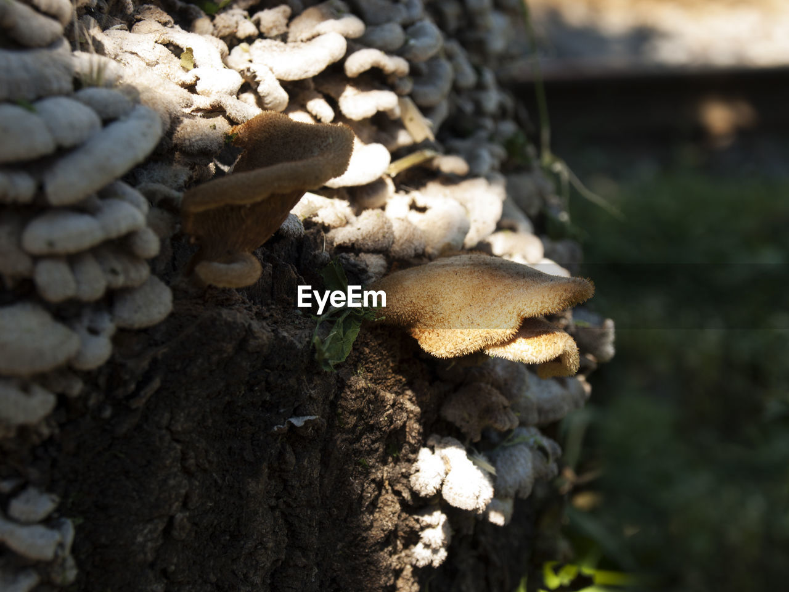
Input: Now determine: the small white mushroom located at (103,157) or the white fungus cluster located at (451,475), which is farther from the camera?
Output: The white fungus cluster.
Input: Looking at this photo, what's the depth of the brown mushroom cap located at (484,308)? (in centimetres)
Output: 26.3 cm.
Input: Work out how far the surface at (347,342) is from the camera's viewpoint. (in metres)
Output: 0.277 m.
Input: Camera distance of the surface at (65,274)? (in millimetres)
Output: 210 mm.
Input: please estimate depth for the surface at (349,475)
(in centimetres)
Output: 28.6 cm.
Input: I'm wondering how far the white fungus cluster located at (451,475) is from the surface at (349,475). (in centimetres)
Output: 3.2 cm.
